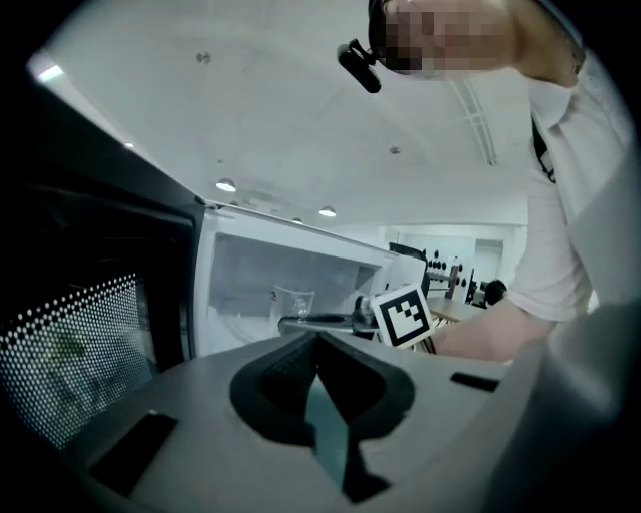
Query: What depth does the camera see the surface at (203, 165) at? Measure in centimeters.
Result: 348 cm
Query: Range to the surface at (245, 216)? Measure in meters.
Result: 0.15 m
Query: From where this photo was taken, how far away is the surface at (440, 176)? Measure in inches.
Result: 102 in
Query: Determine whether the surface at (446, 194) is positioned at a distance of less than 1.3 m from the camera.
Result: Nope
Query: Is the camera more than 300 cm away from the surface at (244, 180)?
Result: Yep
